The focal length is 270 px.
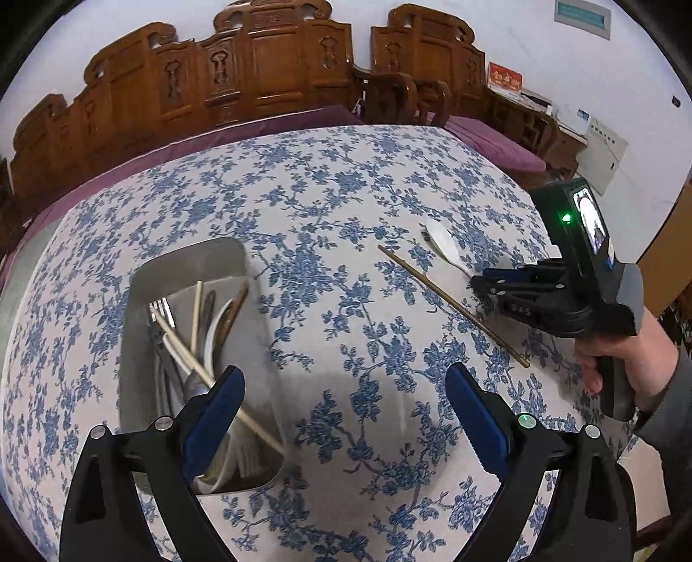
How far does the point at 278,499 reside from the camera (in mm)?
147

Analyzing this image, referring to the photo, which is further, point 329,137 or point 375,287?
point 329,137

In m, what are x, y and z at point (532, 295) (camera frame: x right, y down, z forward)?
(0.149, 0.001, 0.175)

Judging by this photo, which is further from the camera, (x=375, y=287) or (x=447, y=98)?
(x=447, y=98)

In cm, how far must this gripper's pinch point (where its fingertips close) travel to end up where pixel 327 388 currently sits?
8.5

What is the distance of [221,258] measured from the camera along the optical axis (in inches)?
9.46

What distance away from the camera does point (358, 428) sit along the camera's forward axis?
0.18m

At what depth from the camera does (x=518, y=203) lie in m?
0.40

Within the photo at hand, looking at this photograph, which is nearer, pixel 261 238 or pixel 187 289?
pixel 187 289

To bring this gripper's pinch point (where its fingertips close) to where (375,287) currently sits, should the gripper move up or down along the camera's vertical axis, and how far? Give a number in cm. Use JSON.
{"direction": "up", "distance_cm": 4.2}

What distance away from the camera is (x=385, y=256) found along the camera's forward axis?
0.29 meters

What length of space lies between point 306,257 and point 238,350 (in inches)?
4.94

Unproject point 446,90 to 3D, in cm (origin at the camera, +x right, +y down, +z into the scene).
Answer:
(31.0, -62.6, 59.2)

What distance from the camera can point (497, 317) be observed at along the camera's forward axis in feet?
0.81

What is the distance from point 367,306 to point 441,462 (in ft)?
0.51

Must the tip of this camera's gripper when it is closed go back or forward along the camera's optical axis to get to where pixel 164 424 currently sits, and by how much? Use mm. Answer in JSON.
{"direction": "back", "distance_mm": 66}

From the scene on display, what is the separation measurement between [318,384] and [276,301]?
0.09m

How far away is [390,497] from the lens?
0.496ft

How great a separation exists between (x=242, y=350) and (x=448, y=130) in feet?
3.36

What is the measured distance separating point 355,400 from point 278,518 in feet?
0.38

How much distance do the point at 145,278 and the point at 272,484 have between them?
0.717ft

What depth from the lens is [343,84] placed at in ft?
3.09

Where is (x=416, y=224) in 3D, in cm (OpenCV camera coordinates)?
(9.2, -9.1, 33.0)

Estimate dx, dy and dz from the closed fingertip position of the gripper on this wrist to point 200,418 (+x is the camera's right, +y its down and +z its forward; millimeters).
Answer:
(-48, 7, -58)

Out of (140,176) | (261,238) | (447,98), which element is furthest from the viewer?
(447,98)

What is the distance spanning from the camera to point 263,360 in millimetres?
214

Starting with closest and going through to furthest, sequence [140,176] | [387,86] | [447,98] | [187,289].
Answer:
[187,289]
[140,176]
[447,98]
[387,86]
